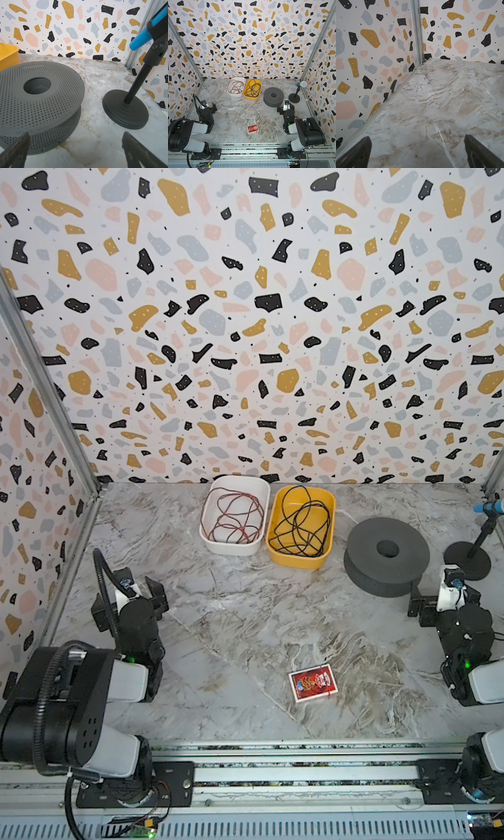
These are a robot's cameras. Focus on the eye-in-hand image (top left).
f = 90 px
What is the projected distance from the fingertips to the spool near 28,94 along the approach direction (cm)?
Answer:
8.5 cm
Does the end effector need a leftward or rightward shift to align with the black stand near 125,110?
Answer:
right
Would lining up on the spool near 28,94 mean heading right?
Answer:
no
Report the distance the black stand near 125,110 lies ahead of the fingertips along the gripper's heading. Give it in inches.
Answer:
4.6 in
